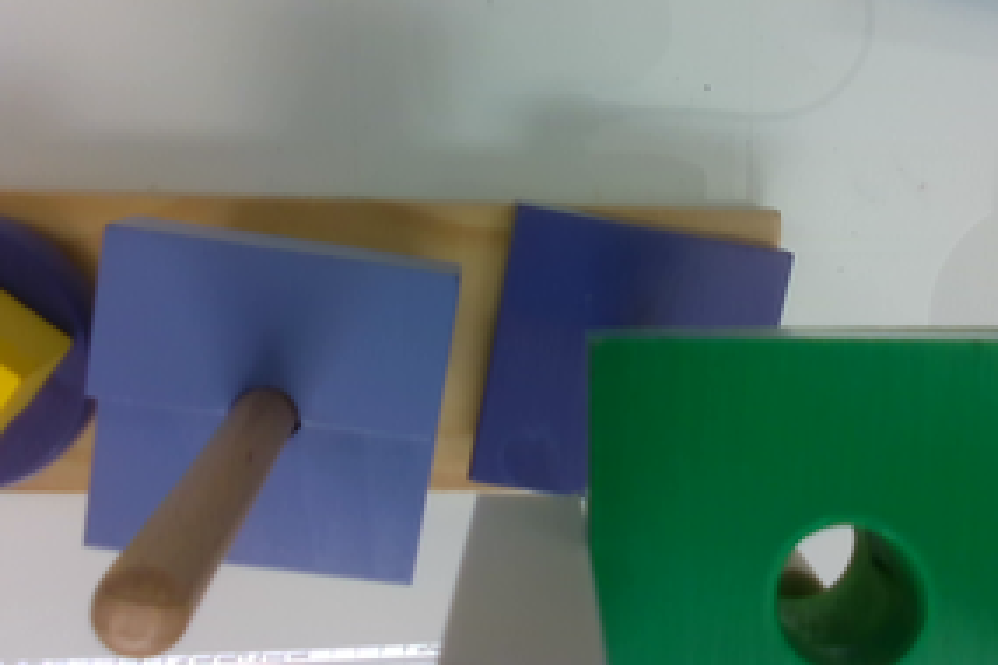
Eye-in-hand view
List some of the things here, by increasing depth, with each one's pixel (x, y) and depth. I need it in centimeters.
- blue wooden block: [190, 320], 23.4 cm
- yellow wooden block: [33, 348], 26.8 cm
- purple round block: [36, 274], 28.2 cm
- blue wooden block: [569, 278], 29.5 cm
- wooden peg board: [474, 236], 30.8 cm

